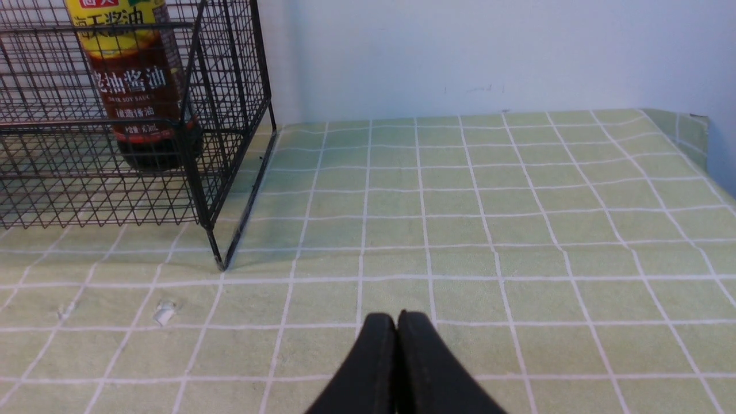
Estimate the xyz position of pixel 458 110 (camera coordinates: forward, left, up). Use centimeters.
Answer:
(57.9, -10.0, 11.3)

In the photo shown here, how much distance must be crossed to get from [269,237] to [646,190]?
319 millimetres

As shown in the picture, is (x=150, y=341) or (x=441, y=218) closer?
(x=150, y=341)

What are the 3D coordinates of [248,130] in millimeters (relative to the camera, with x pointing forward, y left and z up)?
(477, 110, 75)

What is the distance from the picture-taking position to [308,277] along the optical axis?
0.354 metres

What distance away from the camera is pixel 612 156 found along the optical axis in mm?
498

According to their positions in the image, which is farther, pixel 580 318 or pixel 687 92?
pixel 687 92

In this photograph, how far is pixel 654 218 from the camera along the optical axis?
0.414 m

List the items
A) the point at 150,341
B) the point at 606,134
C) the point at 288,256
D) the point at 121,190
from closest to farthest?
1. the point at 150,341
2. the point at 288,256
3. the point at 121,190
4. the point at 606,134

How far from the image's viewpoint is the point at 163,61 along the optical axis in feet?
1.241

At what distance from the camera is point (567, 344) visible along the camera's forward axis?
0.103 metres

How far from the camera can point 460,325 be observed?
1.041 feet

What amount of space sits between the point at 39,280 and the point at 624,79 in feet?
1.864

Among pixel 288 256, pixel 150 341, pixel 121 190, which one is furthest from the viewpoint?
pixel 121 190

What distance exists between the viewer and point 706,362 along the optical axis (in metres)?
0.295

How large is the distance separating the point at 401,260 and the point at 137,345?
17.5 centimetres

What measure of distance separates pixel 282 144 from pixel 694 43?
17.10 inches

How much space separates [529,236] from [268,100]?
300 millimetres

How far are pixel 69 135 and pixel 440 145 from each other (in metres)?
0.386

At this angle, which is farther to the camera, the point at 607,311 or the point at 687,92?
the point at 687,92

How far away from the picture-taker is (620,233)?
15.66 inches

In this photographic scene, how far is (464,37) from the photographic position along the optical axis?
1.734 feet

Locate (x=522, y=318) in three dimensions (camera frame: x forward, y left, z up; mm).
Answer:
(324, -95, -66)
